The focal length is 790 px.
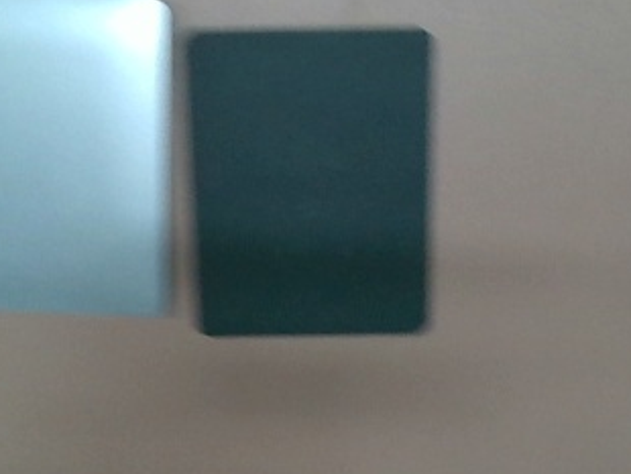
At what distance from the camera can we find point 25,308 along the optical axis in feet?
1.793

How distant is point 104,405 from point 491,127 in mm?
334

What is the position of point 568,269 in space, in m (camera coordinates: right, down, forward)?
(0.176, 0.023, 0.541)

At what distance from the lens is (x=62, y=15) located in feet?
1.651

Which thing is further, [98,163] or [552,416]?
[552,416]

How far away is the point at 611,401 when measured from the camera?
561 mm

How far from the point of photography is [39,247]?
53.5 centimetres

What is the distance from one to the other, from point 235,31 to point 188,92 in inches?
1.95

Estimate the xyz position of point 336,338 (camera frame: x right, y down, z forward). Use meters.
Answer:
(0.015, 0.072, 0.554)

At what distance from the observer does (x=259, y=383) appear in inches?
22.10

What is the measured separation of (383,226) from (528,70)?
140 mm

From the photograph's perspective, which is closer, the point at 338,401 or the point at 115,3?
the point at 115,3

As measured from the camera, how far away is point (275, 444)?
57.1cm

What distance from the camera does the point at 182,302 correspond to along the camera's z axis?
55.0 cm

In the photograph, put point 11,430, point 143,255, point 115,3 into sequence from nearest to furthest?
1. point 115,3
2. point 143,255
3. point 11,430

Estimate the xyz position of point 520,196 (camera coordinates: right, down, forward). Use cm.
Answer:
(13.9, -2.7, 53.2)

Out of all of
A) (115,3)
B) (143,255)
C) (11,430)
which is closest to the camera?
(115,3)

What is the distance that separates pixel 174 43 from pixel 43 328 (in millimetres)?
217

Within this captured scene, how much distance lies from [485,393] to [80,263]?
29.7 cm

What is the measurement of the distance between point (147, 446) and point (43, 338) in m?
0.107

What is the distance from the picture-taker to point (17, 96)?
51.4 centimetres

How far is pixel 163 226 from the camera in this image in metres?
0.532

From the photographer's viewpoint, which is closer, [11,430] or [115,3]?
[115,3]
